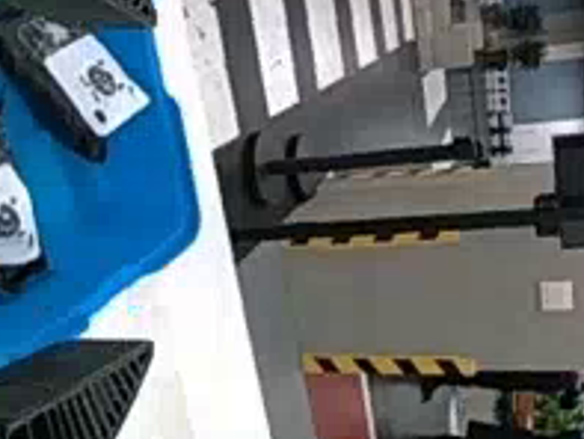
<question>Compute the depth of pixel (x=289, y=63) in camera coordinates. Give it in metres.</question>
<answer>In this image, the depth of pixel (x=289, y=63) is roughly 3.05 m.</answer>
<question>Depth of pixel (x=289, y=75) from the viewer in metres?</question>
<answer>Seen from the camera, pixel (x=289, y=75) lies at a depth of 3.05 m.</answer>
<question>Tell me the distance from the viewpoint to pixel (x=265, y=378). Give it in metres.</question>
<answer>The distance between the lens and pixel (x=265, y=378) is 2.68 m.</answer>
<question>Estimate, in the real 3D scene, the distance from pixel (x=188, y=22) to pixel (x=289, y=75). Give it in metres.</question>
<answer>Taking depth into account, pixel (x=188, y=22) and pixel (x=289, y=75) are 0.90 m apart.</answer>
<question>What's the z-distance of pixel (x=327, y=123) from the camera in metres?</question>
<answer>Pixel (x=327, y=123) is at a depth of 3.61 m.</answer>
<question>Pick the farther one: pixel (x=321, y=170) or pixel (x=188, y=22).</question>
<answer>Of pixel (x=321, y=170) and pixel (x=188, y=22), the more remote from the camera is pixel (x=321, y=170).</answer>
